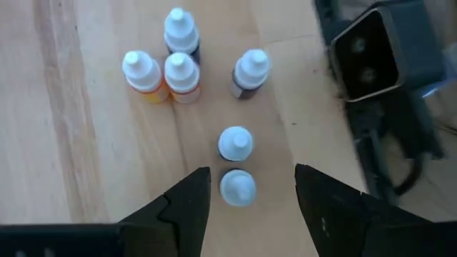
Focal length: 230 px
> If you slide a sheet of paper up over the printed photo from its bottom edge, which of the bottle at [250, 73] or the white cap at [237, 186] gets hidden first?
The white cap
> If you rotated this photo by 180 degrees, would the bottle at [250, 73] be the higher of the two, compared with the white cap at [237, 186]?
No
